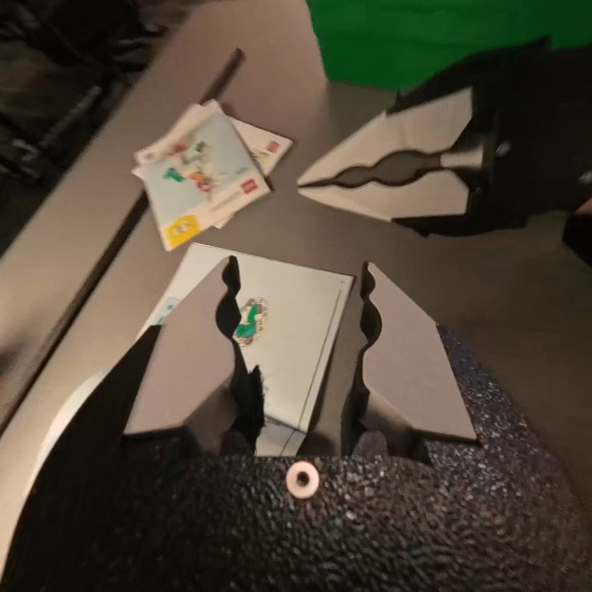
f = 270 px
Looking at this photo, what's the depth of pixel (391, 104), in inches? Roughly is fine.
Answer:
That's 11in.
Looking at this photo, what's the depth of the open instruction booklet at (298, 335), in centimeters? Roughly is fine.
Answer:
Approximately 23cm.
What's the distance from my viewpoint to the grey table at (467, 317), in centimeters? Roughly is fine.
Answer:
20cm.
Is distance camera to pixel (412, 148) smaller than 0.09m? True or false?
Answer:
False
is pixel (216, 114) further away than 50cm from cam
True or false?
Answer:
False
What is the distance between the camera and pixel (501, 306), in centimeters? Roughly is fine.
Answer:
Approximately 20cm.
